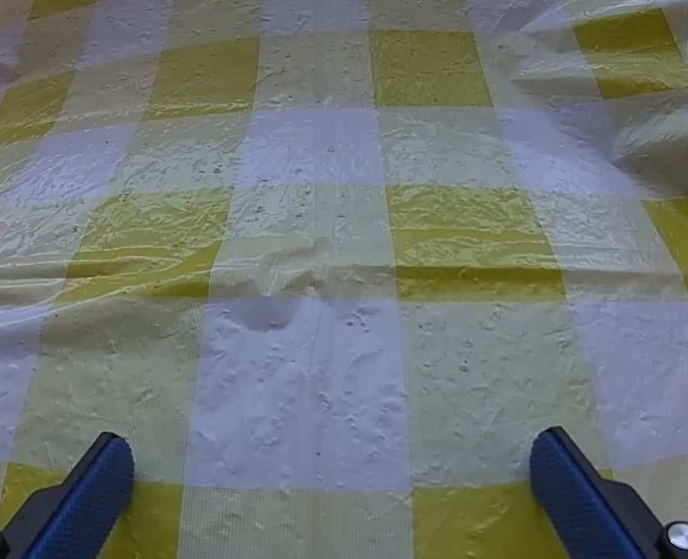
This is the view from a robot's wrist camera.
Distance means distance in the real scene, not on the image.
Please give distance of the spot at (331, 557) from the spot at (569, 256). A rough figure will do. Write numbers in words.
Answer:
Twelve centimetres
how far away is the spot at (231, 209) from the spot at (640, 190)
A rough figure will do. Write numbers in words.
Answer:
Seventeen centimetres
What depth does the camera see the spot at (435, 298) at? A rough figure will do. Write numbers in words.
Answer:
Fourteen centimetres
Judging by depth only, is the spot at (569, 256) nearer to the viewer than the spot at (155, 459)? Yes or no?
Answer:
No
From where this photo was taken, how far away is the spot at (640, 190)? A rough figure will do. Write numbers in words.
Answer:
Eighteen centimetres
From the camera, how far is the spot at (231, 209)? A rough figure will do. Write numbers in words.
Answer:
Seventeen centimetres
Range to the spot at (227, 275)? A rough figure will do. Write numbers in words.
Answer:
Fifteen centimetres
